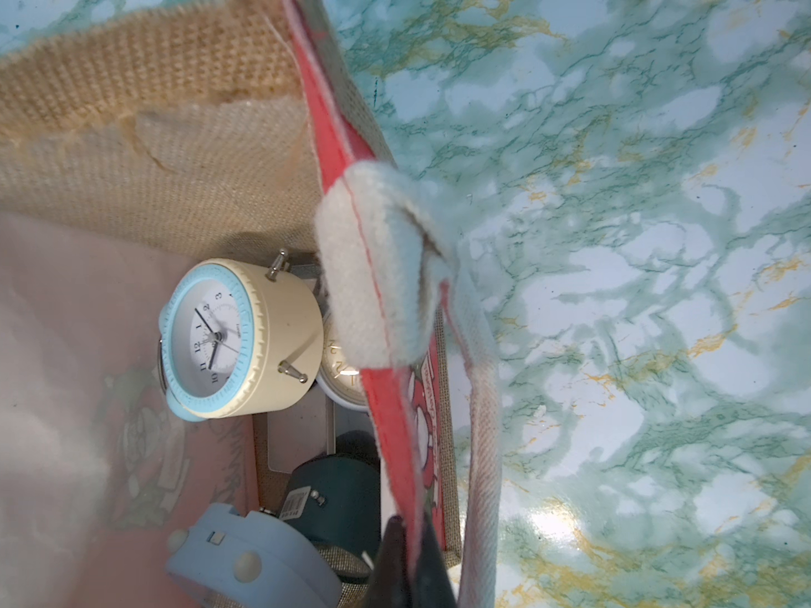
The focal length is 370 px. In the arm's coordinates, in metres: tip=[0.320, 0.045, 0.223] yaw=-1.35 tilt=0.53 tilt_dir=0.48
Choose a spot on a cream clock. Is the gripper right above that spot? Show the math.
Cream clock: pixel (241, 333)
Spot straight below the gripper: (426, 408)
Offset right in the image: about -0.087 m
Offset up in the image: about 0.051 m
Image right, in the arm's axes = (cos(yaw), sin(yaw)) = (cos(-1.35), sin(-1.35)) = (0.219, -0.976)
Image up, in the arm's axes = (-sin(yaw), cos(yaw)) = (0.976, 0.219)
Move = offset right * image right + offset up * image up = -0.087 * (0.219, -0.976) + 0.051 * (0.976, 0.219) = (0.031, 0.096) m
Target = tip + move = (0.320, 0.045) + (0.031, 0.096) = (0.351, 0.141) m
Distance to move = sqrt(0.031^2 + 0.096^2) = 0.101 m
Lined up (within 0.02 m)? 0.101 >= 0.02, so no
